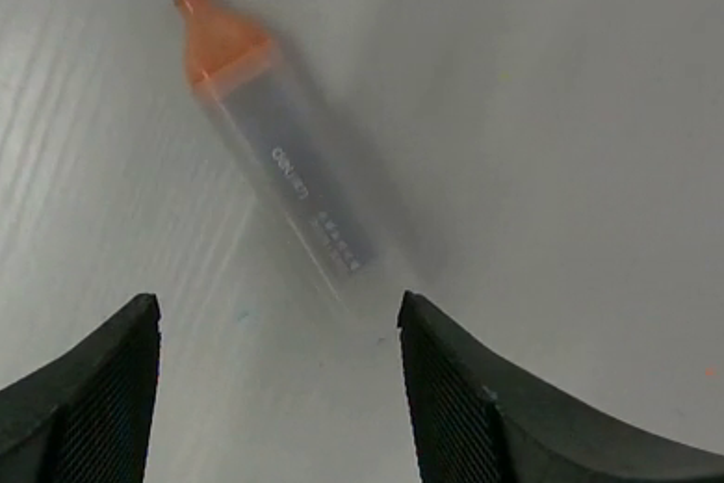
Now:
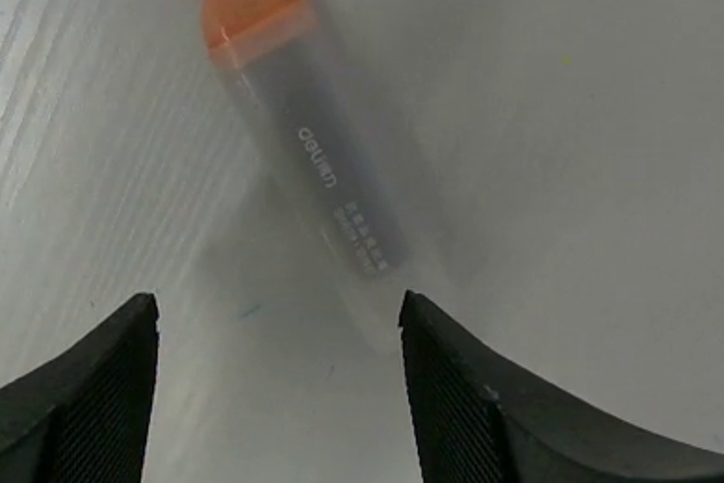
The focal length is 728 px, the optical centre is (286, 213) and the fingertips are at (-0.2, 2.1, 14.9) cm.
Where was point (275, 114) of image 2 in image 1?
[251, 138]
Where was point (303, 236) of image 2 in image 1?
[284, 244]
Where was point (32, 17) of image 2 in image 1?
[42, 68]
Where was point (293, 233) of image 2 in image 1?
[275, 241]
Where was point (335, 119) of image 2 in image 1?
[304, 140]
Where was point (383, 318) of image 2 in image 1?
[358, 313]
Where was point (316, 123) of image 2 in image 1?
[287, 144]
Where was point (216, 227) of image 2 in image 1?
[209, 239]
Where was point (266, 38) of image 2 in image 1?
[240, 74]
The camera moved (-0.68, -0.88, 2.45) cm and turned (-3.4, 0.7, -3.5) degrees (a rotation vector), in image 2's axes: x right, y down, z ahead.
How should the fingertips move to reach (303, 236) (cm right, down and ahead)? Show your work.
Same point in image 1: (284, 244)
Lens distortion: small
Corrected for the turn = (284, 244) rotated by (3.4, -0.7, 3.5) degrees = (275, 200)
Parallax in y = 200 - 236 = -36 px
Pixels from centre = 200 - 213 = -13 px
Depth = (focal length * move down - pixels from centre * move ahead) / parallax = (728 * (-0.88) - (-13) * 2.45) / (-36) = (-640.64 - (-31.85)) / (-36) = -608.79 / (-36) = 16.9 cm
Right of the camera = (x - centre x) * depth / focal length = (303 - 286) * 16.9 / 728 = 0.4 cm
Down from the camera = (y - centre y) * depth / focal length = (236 - 213) * 16.9 / 728 = 0.5 cm
From the fingertips = (right, down, depth) - fingertips = (0.4, 0.5, 16.9) - (-0.2, 2.1, 14.9) = (0.6, -1.6, 2.0) cm
Between the fingers? no
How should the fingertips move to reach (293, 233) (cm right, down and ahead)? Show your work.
Same point in image 1: (275, 241)
Lens distortion: small
Corrected for the turn = (275, 241) rotated by (3.4, -0.7, 3.5) degrees = (266, 197)
Parallax in y = 197 - 233 = -36 px
Pixels from centre = 197 - 213 = -16 px
Depth = (focal length * move down - pixels from centre * move ahead) / parallax = (728 * (-0.88) - (-16) * 2.45) / (-36) = (-640.64 - (-39.2)) / (-36) = -601.44 / (-36) = 16.7 cm
Right of the camera = (x - centre x) * depth / focal length = (293 - 286) * 16.7 / 728 = 0.2 cm
Down from the camera = (y - centre y) * depth / focal length = (233 - 213) * 16.7 / 728 = 0.5 cm
From the fingertips = (right, down, depth) - fingertips = (0.2, 0.5, 16.7) - (-0.2, 2.1, 14.9) = (0.4, -1.6, 1.8) cm
Between the fingers? no
